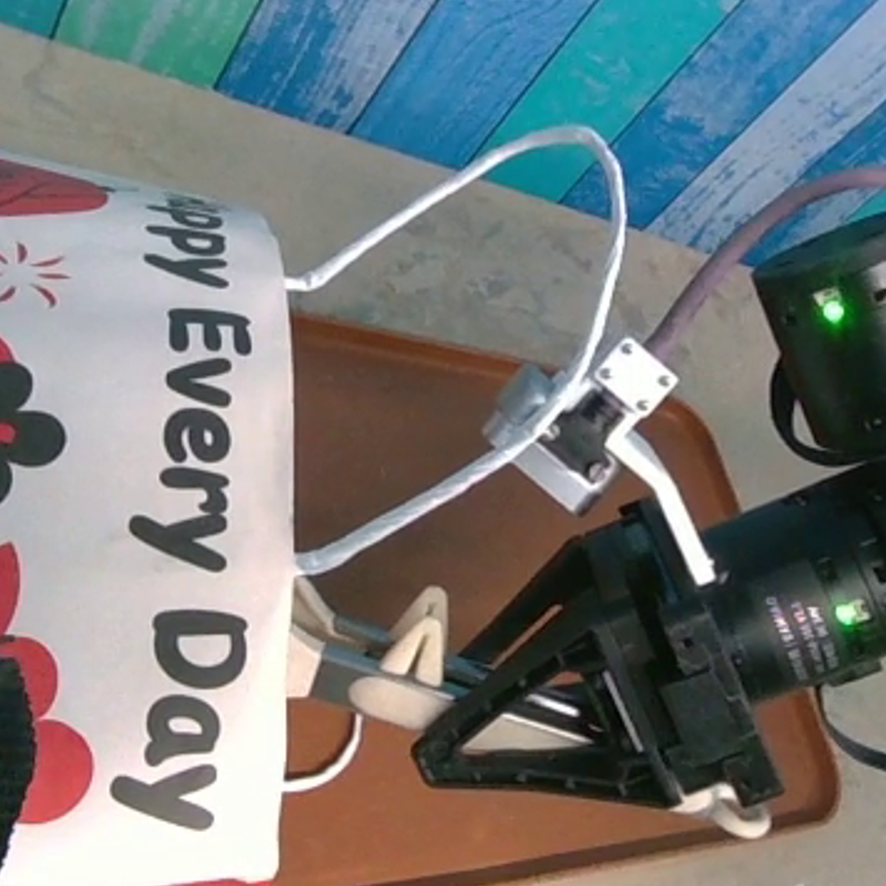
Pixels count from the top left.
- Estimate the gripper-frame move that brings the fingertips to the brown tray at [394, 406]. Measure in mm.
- You'd move 52 millimetres to the left, 176 millimetres down and 369 millimetres forward.
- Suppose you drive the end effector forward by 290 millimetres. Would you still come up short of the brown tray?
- yes
